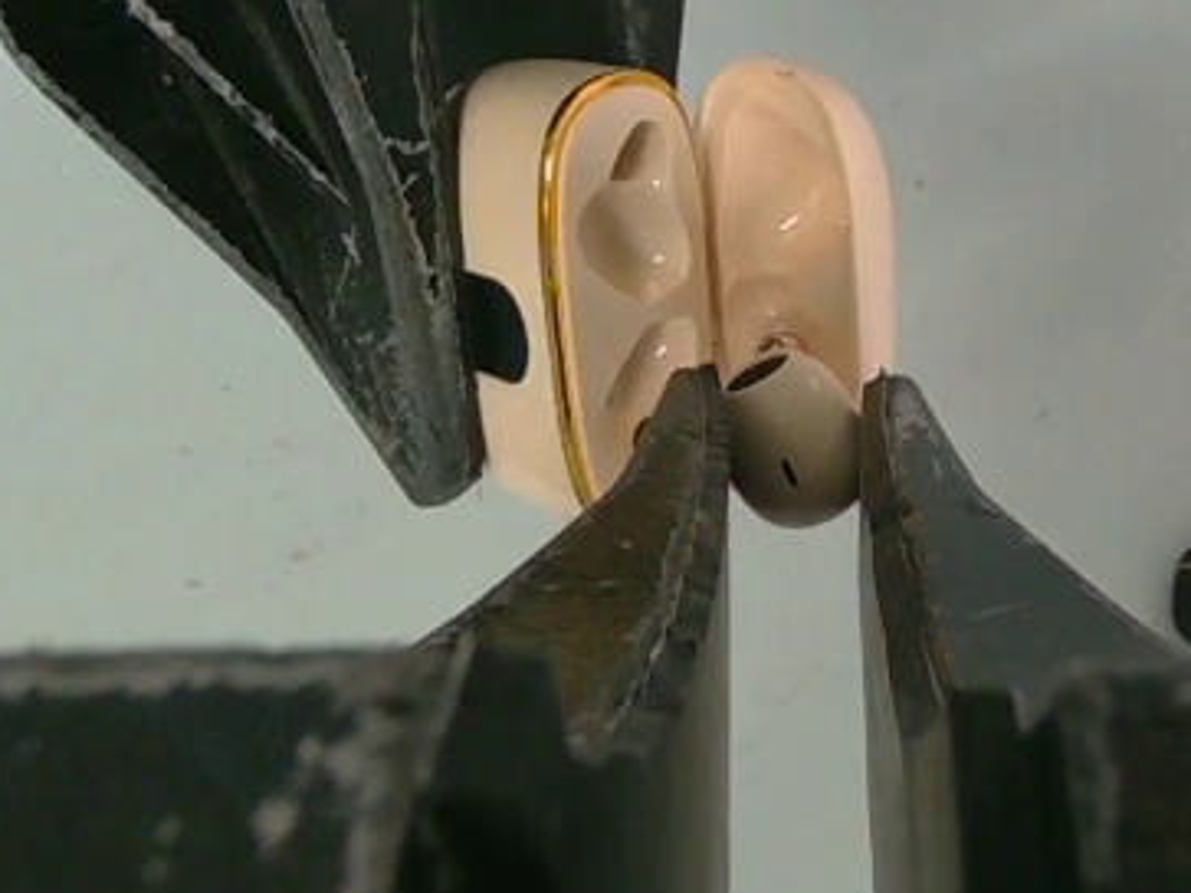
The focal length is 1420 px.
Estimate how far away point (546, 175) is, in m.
0.142
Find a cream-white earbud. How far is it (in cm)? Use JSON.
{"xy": [792, 405], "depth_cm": 14.2}
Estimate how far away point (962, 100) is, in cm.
57.6
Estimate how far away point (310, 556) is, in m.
0.395
